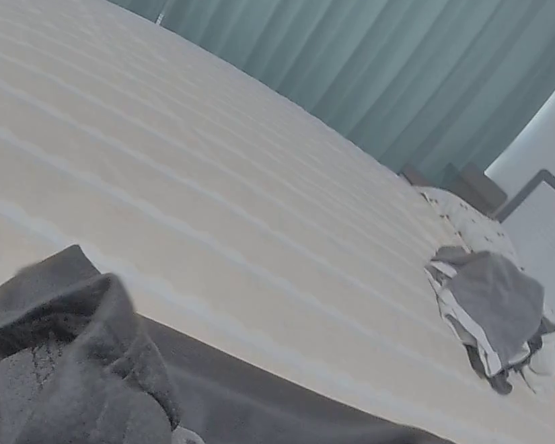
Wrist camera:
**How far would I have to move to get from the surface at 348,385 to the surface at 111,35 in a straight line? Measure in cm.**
75.9 centimeters

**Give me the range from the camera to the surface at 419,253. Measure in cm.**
74.1 centimeters

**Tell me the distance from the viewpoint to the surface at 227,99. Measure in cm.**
72.3 centimeters

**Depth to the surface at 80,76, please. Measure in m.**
0.391 meters

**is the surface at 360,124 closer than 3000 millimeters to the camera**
yep

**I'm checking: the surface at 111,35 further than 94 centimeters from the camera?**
nope

